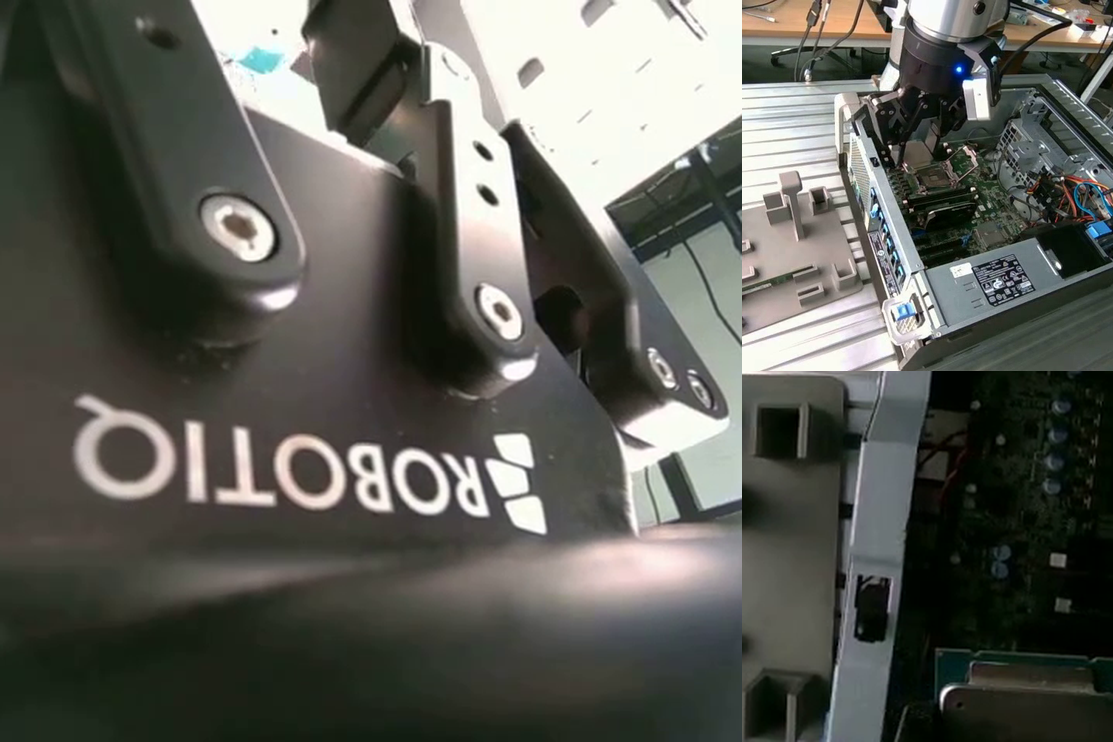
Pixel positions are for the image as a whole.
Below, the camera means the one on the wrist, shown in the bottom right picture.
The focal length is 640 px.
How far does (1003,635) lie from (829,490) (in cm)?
11.1

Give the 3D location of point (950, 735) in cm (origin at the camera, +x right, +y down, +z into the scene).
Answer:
(0.5, 3.9, 14.5)

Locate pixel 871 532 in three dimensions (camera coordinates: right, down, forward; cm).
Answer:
(-1.6, -0.7, 17.9)

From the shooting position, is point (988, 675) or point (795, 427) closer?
point (988, 675)

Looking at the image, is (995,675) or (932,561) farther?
(932,561)

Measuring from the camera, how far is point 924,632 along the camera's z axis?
27.4cm

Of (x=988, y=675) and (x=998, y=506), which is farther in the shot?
(x=998, y=506)

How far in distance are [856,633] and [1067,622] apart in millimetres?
152

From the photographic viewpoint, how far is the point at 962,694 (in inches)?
5.73

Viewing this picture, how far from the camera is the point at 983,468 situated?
0.308 metres

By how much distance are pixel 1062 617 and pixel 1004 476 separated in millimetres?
71

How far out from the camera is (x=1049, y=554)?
1.012ft

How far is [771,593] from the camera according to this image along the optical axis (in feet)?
1.081

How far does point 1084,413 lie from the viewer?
0.996 ft

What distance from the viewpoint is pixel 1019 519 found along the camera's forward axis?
309 mm

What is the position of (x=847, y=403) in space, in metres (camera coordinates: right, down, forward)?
(-0.041, -0.079, 0.322)

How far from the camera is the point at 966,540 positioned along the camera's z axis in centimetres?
30.9

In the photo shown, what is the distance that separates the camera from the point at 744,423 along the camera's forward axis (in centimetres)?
32.3

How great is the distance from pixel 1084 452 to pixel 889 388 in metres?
0.143

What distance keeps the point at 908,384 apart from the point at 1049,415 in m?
0.133

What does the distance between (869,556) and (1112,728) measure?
0.249 ft
